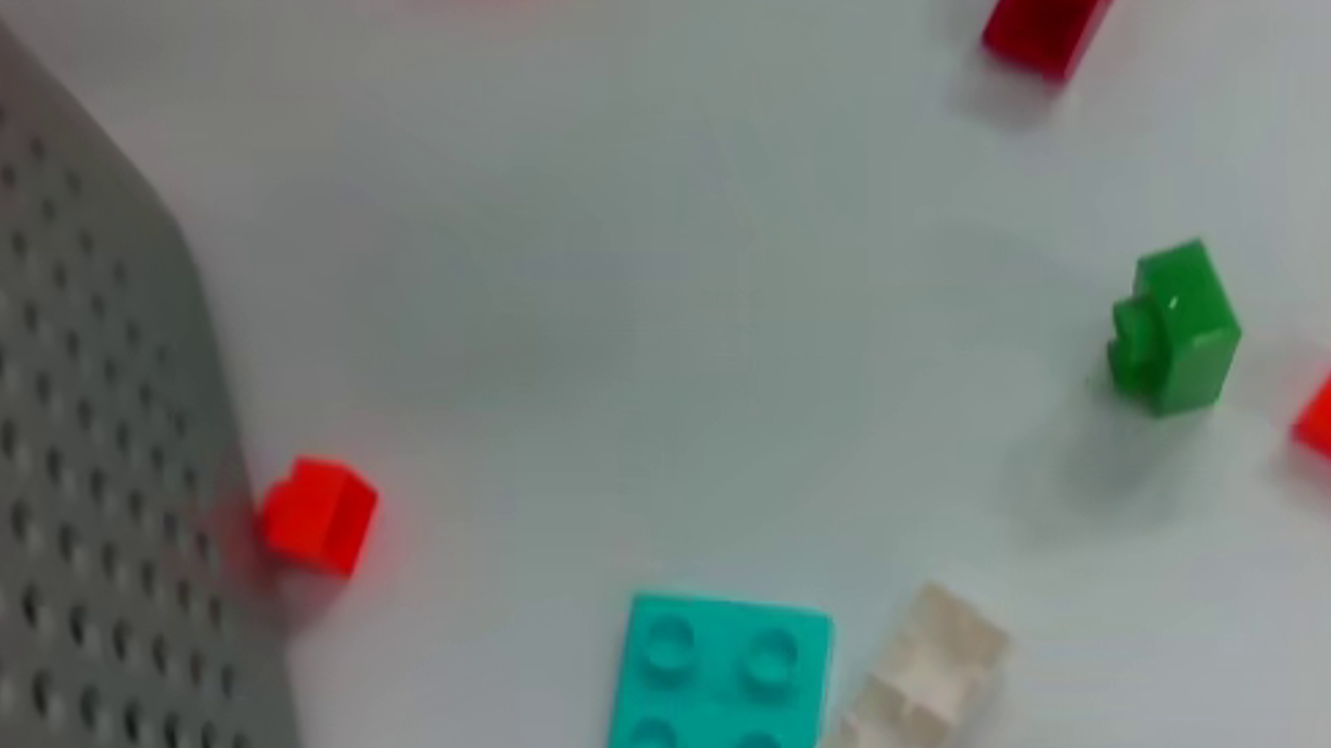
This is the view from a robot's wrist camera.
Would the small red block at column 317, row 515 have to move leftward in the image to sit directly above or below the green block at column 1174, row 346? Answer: No
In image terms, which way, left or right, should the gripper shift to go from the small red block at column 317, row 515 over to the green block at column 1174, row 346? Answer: Right
